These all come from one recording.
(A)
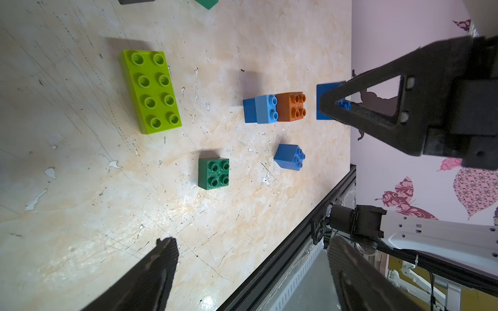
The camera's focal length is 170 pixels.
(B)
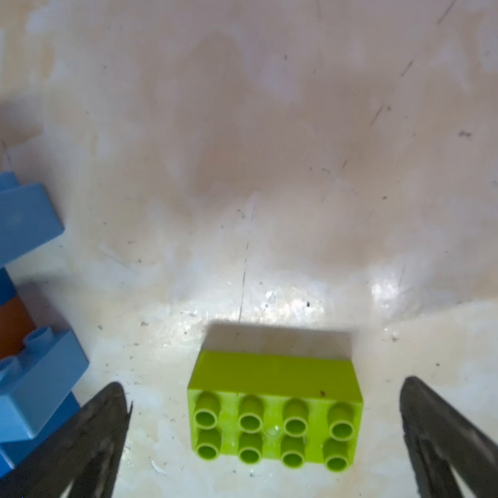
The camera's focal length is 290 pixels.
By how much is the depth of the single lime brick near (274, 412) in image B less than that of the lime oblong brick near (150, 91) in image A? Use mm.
41 mm.
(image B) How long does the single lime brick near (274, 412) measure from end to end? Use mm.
Approx. 64 mm.
